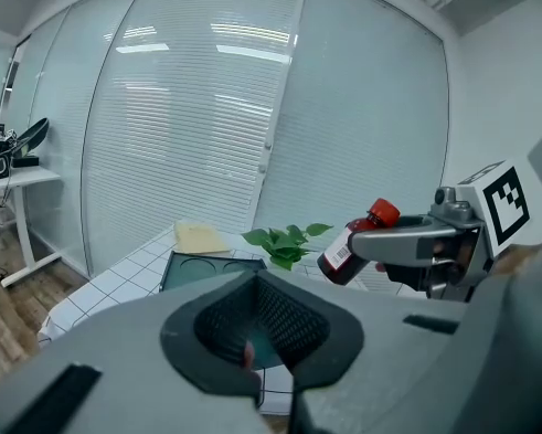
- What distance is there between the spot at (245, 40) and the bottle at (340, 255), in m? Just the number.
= 0.955
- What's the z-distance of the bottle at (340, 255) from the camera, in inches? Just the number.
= 6.7
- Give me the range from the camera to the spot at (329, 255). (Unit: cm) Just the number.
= 18.0
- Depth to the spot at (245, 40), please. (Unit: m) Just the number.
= 0.521
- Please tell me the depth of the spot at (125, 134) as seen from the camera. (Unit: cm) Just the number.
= 61.2
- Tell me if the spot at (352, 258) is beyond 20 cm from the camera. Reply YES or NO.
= NO
